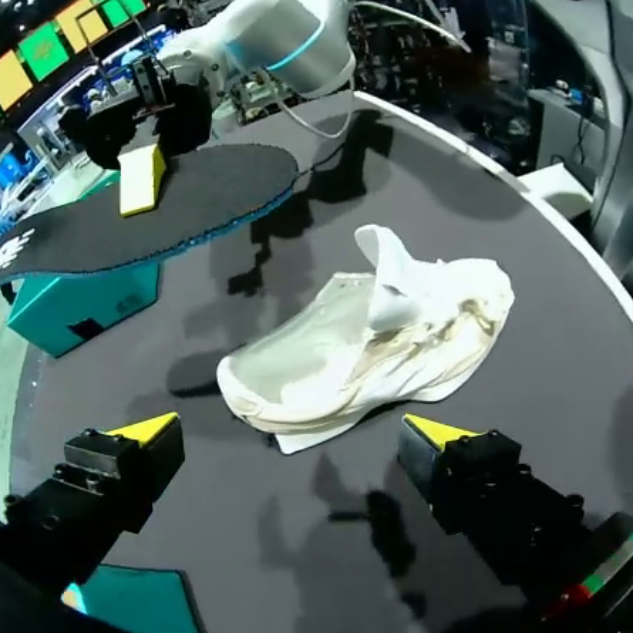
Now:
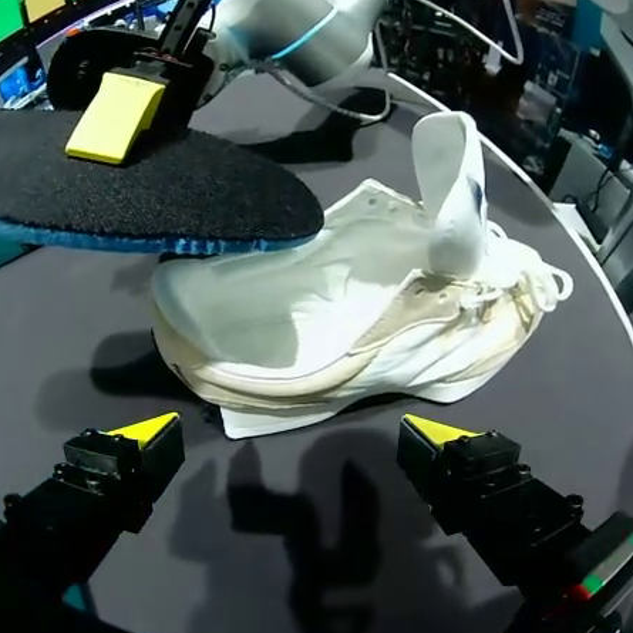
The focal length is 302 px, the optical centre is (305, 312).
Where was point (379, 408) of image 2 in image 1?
[385, 414]
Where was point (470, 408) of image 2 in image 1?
[461, 403]
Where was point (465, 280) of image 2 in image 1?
[413, 325]
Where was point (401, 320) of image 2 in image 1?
[371, 362]
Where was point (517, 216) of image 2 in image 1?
[487, 216]
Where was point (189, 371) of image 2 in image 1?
[250, 416]
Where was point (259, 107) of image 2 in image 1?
hidden
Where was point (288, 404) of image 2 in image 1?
[317, 424]
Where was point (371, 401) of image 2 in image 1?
[378, 410]
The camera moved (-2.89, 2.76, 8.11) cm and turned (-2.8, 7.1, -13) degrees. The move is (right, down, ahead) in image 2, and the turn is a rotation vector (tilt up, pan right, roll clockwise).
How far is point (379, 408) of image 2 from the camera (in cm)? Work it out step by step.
Same point in image 1: (385, 414)
Lens distortion: too large to triangulate
Depth ≈ 19.7 cm
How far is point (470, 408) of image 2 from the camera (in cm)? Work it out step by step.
Same point in image 1: (461, 403)
Lens distortion: too large to triangulate
Depth ≈ 19.1 cm
